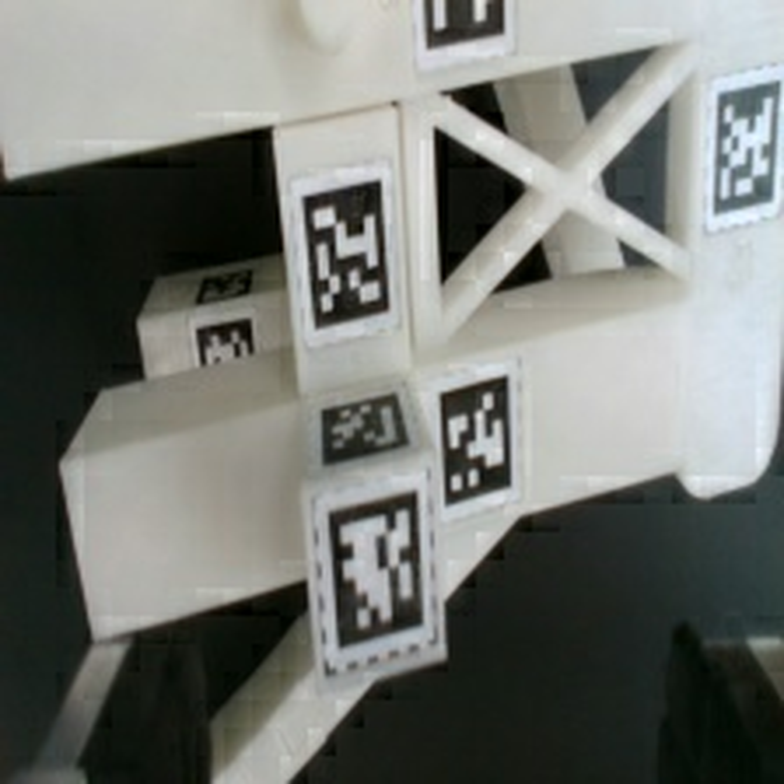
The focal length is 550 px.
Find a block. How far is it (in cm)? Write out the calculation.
Position in the image: (376, 600)
Edge pixels: (305, 539), (434, 529)
Apparent size = √((434 - 305)² + (539 - 529)²) = 129 px
Physical size ≈ 2.9 cm
Distance from the camera = focal length × physical size / apparent size = 550 × 2.9 / 129 = 12.4 cm
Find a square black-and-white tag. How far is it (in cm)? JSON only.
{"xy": [743, 127], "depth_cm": 15.8}
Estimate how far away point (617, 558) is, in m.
0.29
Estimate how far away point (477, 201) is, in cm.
24.4
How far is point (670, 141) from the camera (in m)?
0.16
